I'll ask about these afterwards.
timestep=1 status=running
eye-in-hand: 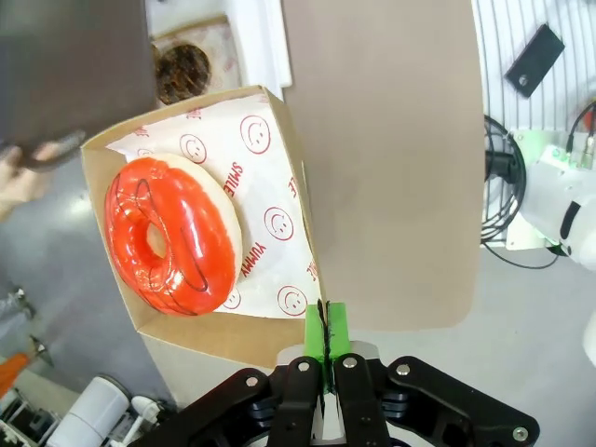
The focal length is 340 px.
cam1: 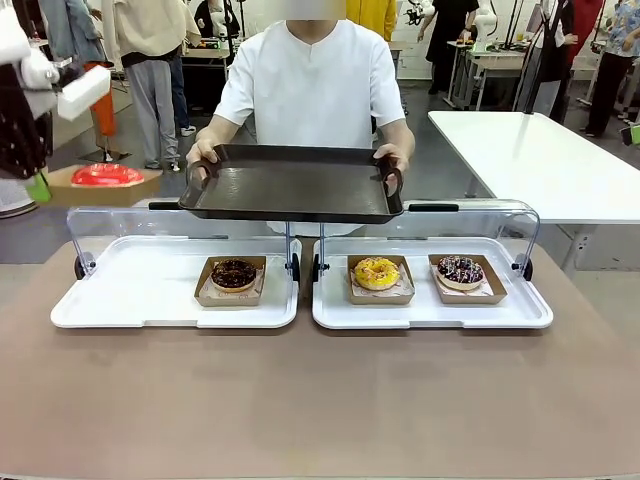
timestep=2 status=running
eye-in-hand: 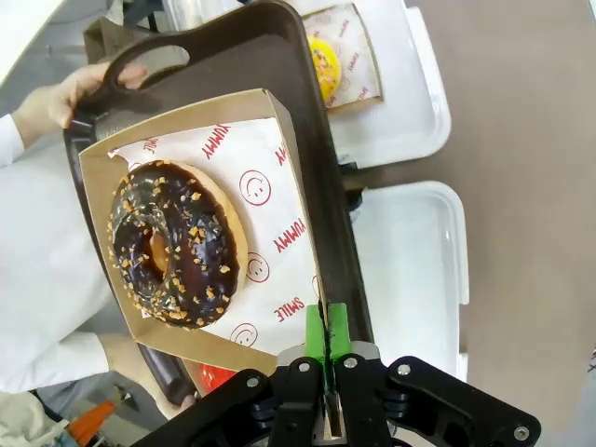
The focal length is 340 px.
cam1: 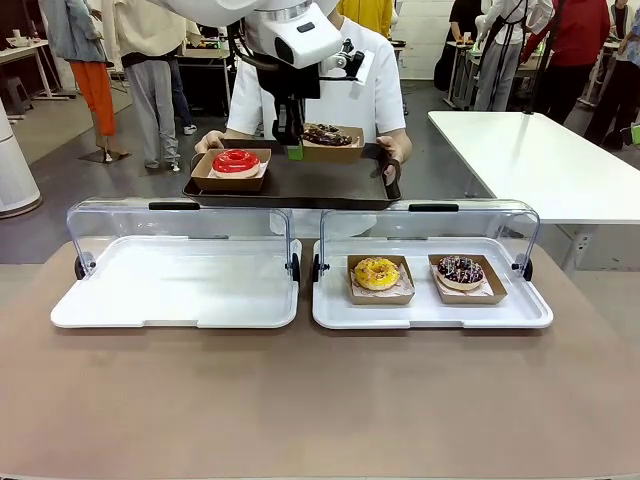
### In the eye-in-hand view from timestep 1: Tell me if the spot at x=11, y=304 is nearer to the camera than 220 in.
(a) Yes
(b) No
(a)

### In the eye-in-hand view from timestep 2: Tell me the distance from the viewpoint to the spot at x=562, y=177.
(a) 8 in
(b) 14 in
(b)

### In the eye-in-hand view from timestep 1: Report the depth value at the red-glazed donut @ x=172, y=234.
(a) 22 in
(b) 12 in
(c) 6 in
(c)

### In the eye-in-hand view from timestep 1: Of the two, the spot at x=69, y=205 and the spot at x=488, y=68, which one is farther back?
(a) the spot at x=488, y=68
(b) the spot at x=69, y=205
(b)

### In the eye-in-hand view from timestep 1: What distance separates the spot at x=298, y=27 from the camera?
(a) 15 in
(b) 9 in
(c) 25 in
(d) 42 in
(a)

